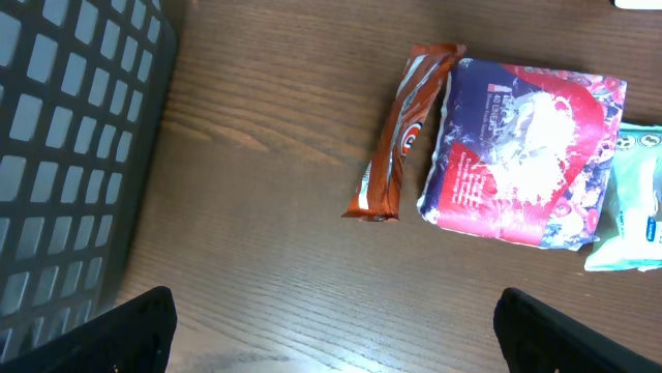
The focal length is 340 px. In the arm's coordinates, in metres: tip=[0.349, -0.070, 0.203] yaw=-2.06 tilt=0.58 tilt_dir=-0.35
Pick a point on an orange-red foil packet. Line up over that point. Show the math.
Orange-red foil packet: at (375, 201)
Where the gripper would land: (354, 251)
Offset right in the image ≈ 0.019 m
Offset up in the image ≈ 0.043 m
Image right, in the arm's axes = (cos(yaw), sin(yaw)) = (cos(-2.06), sin(-2.06)) = (-0.470, -0.883)
Image up, in the arm's axes = (-sin(yaw), cos(yaw)) = (0.883, -0.470)
Move = offset right × image right + offset up × image up = 0.019 × (-0.470, -0.883) + 0.043 × (0.883, -0.470) = (0.029, -0.037) m
New position = tip + move = (0.349, -0.070) + (0.029, -0.037) = (0.378, -0.107) m
Distance to move = √(0.029² + (-0.037)²) = 0.047 m
Already lined up (within 0.02 m)? 0.047 ≥ 0.02, so no
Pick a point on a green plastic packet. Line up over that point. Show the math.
Green plastic packet: at (628, 248)
Where the gripper would land: (354, 251)
Offset right in the image ≈ 0.204 m
Offset up in the image ≈ 0.008 m
Image right, in the arm's axes = (cos(yaw), sin(yaw)) = (cos(-2.06), sin(-2.06)) = (-0.470, -0.883)
Image up, in the arm's axes = (-sin(yaw), cos(yaw)) = (0.883, -0.470)
Move = offset right × image right + offset up × image up = 0.204 × (-0.470, -0.883) + 0.008 × (0.883, -0.470) = (-0.089, -0.184) m
New position = tip + move = (0.349, -0.070) + (-0.089, -0.184) = (0.260, -0.254) m
Distance to move = √((-0.089)² + (-0.184)²) = 0.204 m
Already lined up (within 0.02 m)? 0.204 ≥ 0.02, so no
